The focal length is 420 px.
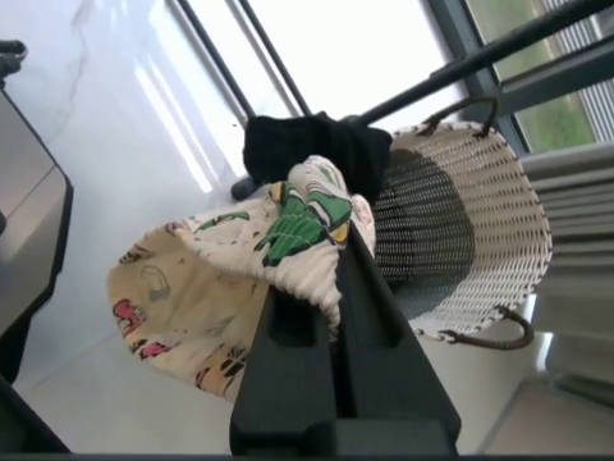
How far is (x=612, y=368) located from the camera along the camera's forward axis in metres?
1.383

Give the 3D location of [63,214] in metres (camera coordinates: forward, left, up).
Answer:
(0.565, 0.344, 0.023)

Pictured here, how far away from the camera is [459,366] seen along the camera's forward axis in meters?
1.391

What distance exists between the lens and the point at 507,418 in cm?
146.4

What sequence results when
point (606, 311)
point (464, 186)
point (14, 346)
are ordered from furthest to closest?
point (606, 311) > point (464, 186) > point (14, 346)

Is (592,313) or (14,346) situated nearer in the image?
(14,346)

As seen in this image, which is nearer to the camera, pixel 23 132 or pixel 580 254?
pixel 23 132

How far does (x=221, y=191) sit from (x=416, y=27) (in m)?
0.873

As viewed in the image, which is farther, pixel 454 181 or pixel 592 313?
pixel 592 313

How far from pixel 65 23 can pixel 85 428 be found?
0.817 m

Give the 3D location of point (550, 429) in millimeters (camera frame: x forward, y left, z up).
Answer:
(1376, -790, -647)

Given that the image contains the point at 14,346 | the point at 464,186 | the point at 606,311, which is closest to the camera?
the point at 14,346

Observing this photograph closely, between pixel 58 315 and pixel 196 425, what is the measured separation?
1.258 feet

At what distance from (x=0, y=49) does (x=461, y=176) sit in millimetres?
926

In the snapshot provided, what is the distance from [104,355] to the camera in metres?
0.820

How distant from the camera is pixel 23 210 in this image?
0.533 metres

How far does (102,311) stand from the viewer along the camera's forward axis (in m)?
0.818

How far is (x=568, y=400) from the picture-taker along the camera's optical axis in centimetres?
143.3

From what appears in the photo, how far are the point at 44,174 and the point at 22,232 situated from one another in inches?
3.29

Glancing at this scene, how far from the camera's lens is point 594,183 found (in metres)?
1.155

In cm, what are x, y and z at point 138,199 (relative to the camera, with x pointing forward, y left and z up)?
(86.8, 35.9, 6.7)

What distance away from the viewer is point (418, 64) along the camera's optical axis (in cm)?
134.9

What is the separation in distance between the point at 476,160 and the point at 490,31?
27.46 inches
